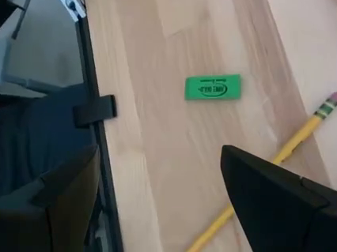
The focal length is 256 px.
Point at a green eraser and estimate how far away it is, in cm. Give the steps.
Position in the image: (213, 87)
Endpoints: (185, 86), (240, 86)
Size in pixels = 240 − 185 = 55 px
Actual size ≈ 4.6 cm
Distance = focal length × actual size ÷ size in pixels = 256 × 4.6 ÷ 55 = 21.4 cm
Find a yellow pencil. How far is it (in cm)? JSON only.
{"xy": [293, 143], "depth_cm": 18.3}
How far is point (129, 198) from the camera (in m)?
0.255
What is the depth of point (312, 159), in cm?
18.1
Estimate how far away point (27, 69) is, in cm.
154.8
